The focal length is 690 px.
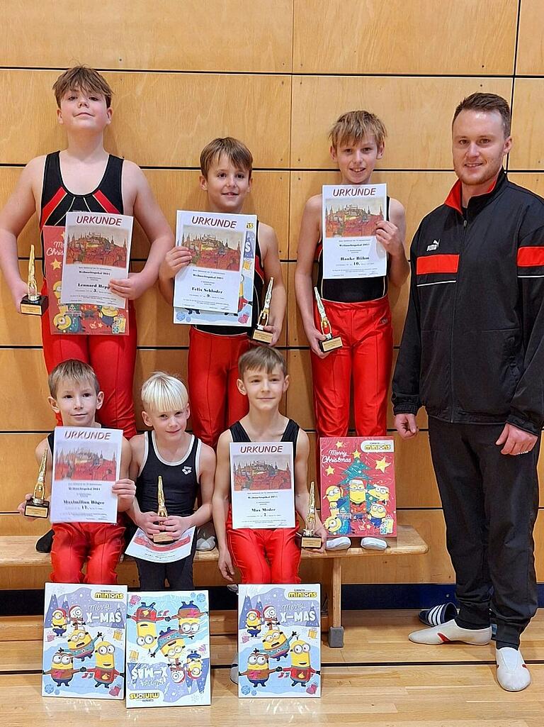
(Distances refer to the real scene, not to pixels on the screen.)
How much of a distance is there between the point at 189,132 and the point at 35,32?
0.62 metres

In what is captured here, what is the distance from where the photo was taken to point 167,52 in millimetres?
2461

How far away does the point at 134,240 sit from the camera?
256cm

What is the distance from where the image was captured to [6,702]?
6.93ft

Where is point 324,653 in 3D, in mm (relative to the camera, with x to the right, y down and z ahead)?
(184, 1012, 2428)

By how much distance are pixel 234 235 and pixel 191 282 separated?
0.72 feet

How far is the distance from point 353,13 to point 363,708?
7.63 ft

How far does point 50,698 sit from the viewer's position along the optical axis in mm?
2129

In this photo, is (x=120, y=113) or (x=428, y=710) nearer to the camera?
(x=428, y=710)

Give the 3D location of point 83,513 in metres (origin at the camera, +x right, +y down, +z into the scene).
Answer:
(-0.61, 0.49, 2.25)

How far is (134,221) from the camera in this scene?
8.33 ft

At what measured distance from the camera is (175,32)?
2.45 m

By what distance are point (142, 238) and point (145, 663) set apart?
144 cm

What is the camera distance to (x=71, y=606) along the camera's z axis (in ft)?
7.03

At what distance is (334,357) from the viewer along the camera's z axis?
8.21ft

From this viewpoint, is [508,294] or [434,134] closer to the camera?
[508,294]

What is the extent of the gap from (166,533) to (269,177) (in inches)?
52.0

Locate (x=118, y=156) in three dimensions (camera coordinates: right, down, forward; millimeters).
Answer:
(-555, -748, 2514)

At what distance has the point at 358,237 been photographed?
2.43 meters

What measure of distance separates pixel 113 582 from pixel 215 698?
0.48m
